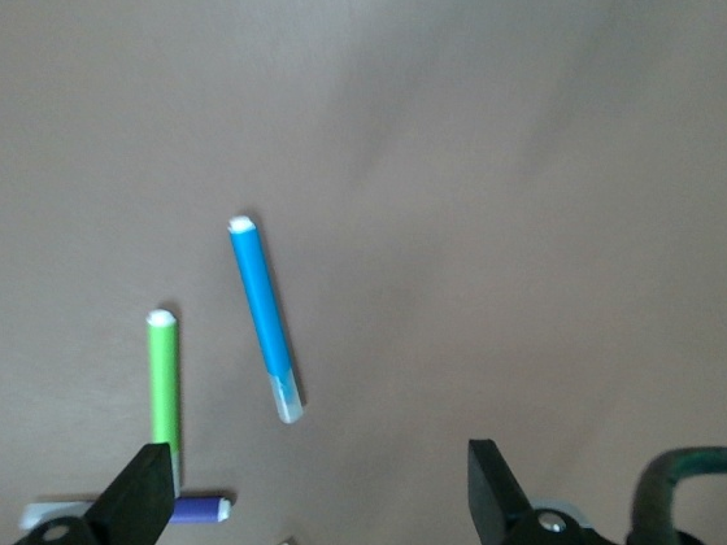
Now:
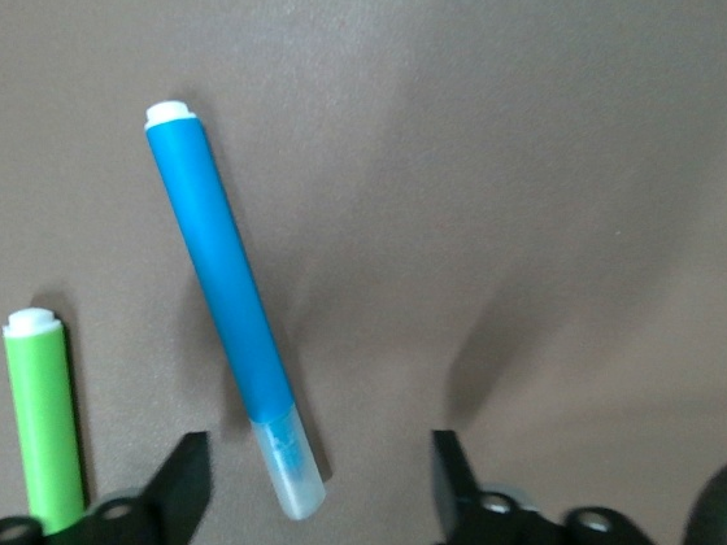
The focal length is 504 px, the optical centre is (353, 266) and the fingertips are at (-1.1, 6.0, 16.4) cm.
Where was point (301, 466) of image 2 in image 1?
[292, 397]
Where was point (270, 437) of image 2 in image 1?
[278, 382]
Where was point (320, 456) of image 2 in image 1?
[301, 393]
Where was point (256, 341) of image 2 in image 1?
[275, 337]
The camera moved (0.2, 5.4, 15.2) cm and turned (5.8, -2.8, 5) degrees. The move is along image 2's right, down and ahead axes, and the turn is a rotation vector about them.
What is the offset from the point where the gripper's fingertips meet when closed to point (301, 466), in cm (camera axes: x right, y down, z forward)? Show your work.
In image 1: (292, 397)
Lens distortion: small
Without the rotation = (292, 397) rotated by (-5.8, 2.8, -5) degrees = (329, 456)
Disparity in x = 329 - 301 = 28 px
Pixels from centre = 329 - 353 = -24 px
Depth = (focal length * move right - pixels from centre * move ahead) / disparity = (504 * 0.2 - (-24) * 15.2) / 28 = (100.8 - (-364.8)) / 28 = 465.6 / 28 = 16.6 cm
Right of the camera = (x - centre x) * depth / focal length = (301 - 353) * 16.6 / 504 = -1.7 cm
Down from the camera = (y - centre y) * depth / focal length = (466 - 266) * 16.6 / 504 = 6.6 cm
Offset = (right, down, depth) - fingertips = (-1.7, 6.6, 16.6) - (-1.1, 6.0, 16.4) = (-0.6, 0.6, 0.2) cm
If I closed now, would that point be between the fingertips? yes
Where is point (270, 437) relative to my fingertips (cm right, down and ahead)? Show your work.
In image 1: (278, 382)
Lens distortion: small
Without the rotation = (278, 382) rotated by (-5.8, 2.8, -5) degrees = (314, 442)
Disparity in x = 314 - 270 = 44 px
Pixels from centre = 314 - 353 = -39 px
Depth = (focal length * move right - pixels from centre * move ahead) / disparity = (504 * 0.2 - (-39) * 15.2) / 44 = (100.8 - (-592.8)) / 44 = 693.6 / 44 = 15.8 cm
Right of the camera = (x - centre x) * depth / focal length = (270 - 353) * 15.8 / 504 = -2.6 cm
Down from the camera = (y - centre y) * depth / focal length = (437 - 266) * 15.8 / 504 = 5.4 cm
Offset = (right, down, depth) - fingertips = (-2.6, 5.4, 15.8) - (-1.1, 6.0, 16.4) = (-1.5, -0.6, -0.6) cm
If I closed now, would that point be between the fingertips? yes
